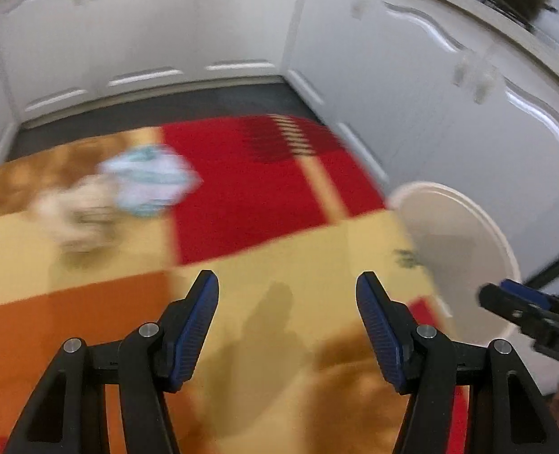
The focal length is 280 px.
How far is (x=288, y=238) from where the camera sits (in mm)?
198

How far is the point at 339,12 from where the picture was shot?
77.9cm

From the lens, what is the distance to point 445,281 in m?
0.470

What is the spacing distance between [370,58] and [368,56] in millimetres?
14

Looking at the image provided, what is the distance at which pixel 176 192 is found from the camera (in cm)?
19.2

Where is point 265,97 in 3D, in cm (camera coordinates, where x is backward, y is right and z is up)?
(-122.4, -7.0, 61.7)

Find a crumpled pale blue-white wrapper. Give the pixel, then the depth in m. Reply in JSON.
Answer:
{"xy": [146, 182], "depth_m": 0.171}

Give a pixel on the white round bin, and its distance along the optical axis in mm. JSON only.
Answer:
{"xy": [462, 231], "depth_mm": 409}

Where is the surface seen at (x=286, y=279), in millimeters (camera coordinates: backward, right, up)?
(-181, 4, -35)

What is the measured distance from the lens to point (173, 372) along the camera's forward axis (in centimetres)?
6.5

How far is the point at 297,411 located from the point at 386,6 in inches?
37.59

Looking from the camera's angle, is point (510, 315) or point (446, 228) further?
point (446, 228)

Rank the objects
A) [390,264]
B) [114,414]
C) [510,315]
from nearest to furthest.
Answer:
1. [114,414]
2. [510,315]
3. [390,264]

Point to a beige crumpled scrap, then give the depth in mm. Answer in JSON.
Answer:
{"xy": [79, 213], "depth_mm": 138}

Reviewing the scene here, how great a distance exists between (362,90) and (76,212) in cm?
93.3

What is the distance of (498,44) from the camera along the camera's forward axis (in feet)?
1.193

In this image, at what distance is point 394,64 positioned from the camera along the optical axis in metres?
0.672

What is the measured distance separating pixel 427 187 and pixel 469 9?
47.9 cm

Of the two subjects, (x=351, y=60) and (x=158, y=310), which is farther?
(x=351, y=60)

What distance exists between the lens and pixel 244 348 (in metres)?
0.151
